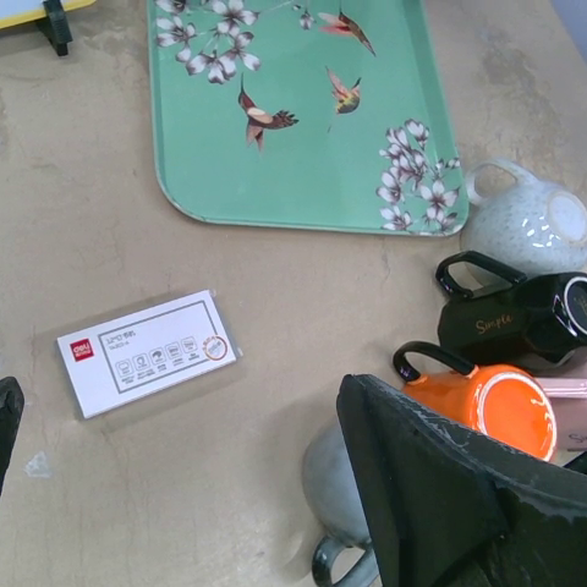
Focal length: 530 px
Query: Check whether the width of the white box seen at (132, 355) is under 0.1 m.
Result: Yes.
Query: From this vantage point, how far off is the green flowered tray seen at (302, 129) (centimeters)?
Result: Close to 48.6 cm.
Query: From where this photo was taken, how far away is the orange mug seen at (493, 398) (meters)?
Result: 0.367 m.
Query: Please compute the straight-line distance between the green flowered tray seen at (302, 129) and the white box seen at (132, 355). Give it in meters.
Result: Roughly 0.275 m.
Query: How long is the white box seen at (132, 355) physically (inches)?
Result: Probably 4.3 in.
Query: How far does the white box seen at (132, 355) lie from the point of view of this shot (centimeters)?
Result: Somewhere near 34.7 cm.
